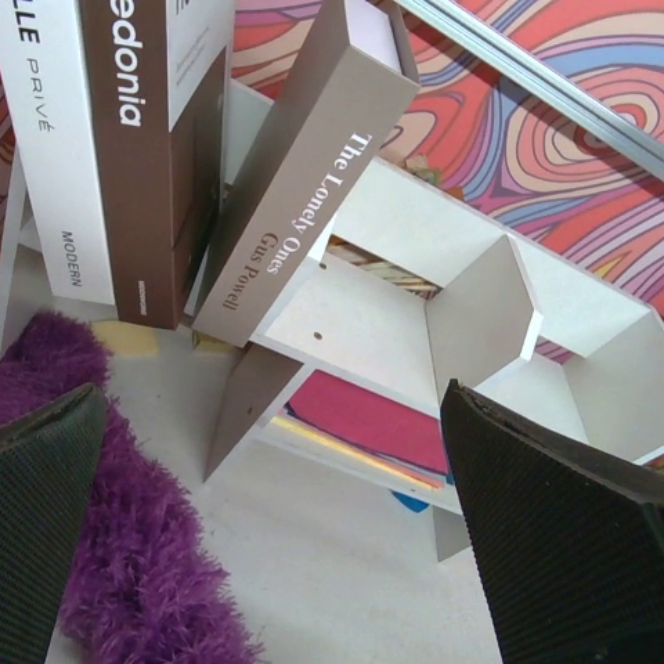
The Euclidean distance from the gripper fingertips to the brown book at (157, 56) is 18.2 centimeters.
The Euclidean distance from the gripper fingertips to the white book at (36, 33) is 21.1 centimeters.
